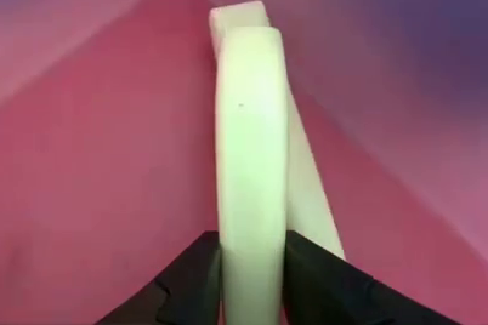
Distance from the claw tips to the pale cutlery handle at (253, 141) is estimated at 3.1 cm.
